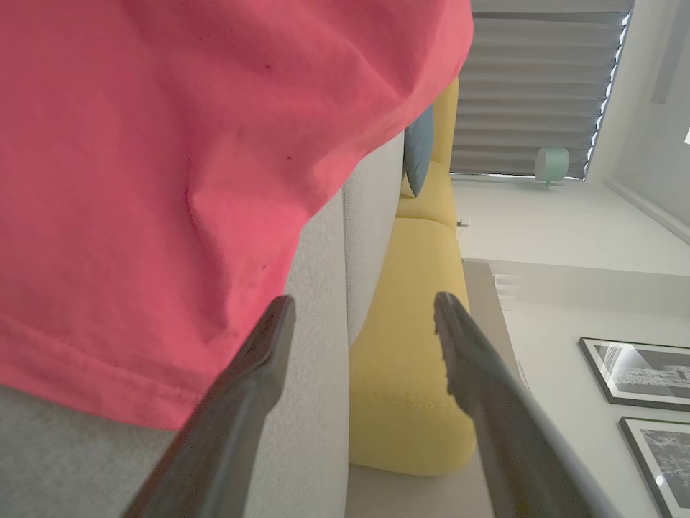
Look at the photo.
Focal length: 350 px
depth from camera for the blue pillow at pixel (x=420, y=151)
[a] 171.3 centimetres
[b] 326.8 centimetres
=> [a]
depth from camera for the spot at pixel (x=176, y=257)
[a] 21.0 centimetres
[b] 33.3 centimetres
[c] 13.2 centimetres
[d] 8.3 centimetres
=> [c]
depth from camera for the spot at pixel (x=511, y=41)
[a] 105.9 centimetres
[b] 308.3 centimetres
[c] 180.7 centimetres
=> [b]
depth from camera for the spot at pixel (x=134, y=460)
[a] 13.3 centimetres
[b] 6.6 centimetres
=> [a]
depth from camera for the spot at pixel (x=50, y=389)
[a] 3.2 centimetres
[b] 5.7 centimetres
[c] 10.2 centimetres
[d] 18.3 centimetres
=> [c]
